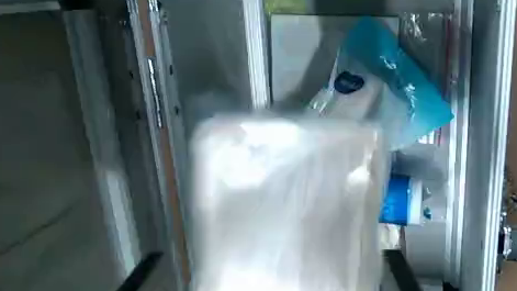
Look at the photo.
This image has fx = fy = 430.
Q1. Give the depth of the white pack located at [284, 230] relative to the camera. Report lengths in cm. Reply in plain English.
A1. Around 16.9 centimeters.

Q2. Say the move that gets the fingers lined up with the white pack located at [284, 230]. Report lengths in cm. Reply in plain English.
A2. Shift 0.2 centimeters right and 0.5 centimeters up.

